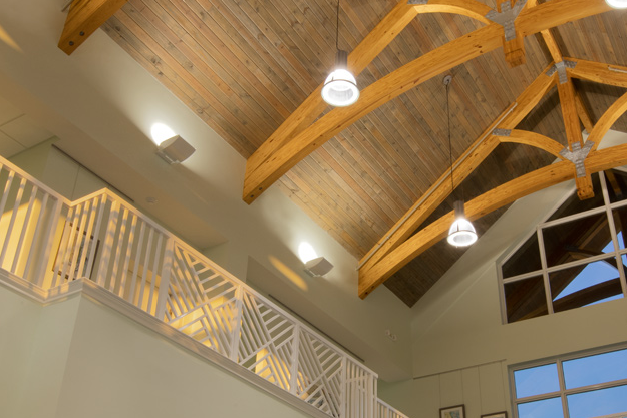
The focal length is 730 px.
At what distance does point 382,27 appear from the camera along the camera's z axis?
9660 millimetres

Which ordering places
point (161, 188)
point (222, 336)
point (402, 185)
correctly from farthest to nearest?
point (402, 185) → point (161, 188) → point (222, 336)

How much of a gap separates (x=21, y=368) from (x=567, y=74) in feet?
30.9

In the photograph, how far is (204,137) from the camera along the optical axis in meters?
10.3

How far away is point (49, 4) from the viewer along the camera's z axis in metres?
8.52

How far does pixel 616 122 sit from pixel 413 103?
434 centimetres

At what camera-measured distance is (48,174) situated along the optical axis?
8634mm

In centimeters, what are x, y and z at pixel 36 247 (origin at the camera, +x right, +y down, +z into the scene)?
(-220, 31, 603)

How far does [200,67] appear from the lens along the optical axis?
9.83 m

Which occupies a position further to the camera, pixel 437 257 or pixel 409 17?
pixel 437 257

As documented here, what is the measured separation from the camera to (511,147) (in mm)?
13480

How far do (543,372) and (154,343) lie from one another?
854cm

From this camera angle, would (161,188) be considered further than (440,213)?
No

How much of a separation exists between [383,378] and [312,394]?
5484 millimetres

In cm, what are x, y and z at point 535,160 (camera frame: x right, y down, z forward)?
(424, -92, 1379)

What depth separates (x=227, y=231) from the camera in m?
10.2

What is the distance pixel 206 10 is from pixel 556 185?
25.5 ft

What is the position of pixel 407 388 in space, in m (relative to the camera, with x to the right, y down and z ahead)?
(1.81, 3.44, 13.76)

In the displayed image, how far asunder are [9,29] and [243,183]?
12.5 ft

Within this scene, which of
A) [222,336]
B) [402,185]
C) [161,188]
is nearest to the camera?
[222,336]

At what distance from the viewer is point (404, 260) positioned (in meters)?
12.4

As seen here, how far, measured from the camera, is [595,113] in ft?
43.4

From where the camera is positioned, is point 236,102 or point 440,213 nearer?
point 236,102
